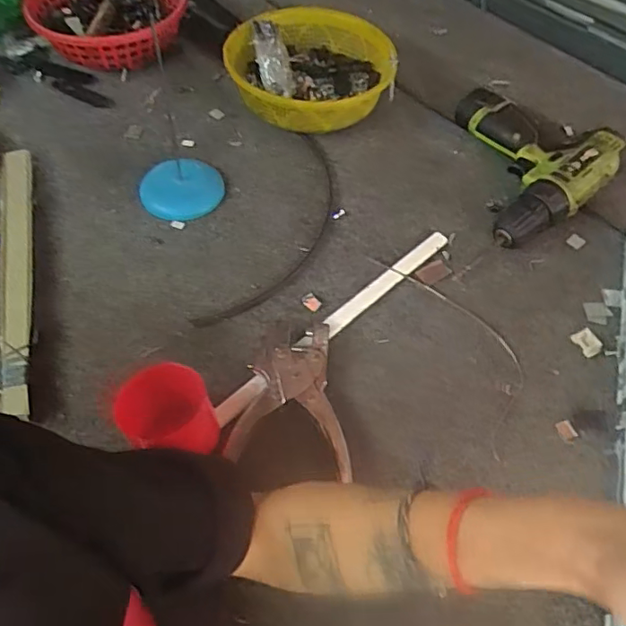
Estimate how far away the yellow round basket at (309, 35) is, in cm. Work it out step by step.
Opposite edges: (223, 62), (398, 62)
Physical size ≈ 20.5 cm
Size in the image = 398 - 223 = 175 px
Focal length ≈ 570 px
Distance = focal length × physical size / size in the image = 570 × 20.5 / 175 = 66.8 cm
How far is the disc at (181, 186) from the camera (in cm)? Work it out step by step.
Opposite edges: (138, 190), (225, 190)
Physical size ≈ 9.3 cm
Size in the image = 225 - 138 = 87 px
Distance = focal length × physical size / size in the image = 570 × 9.3 / 87 = 60.9 cm
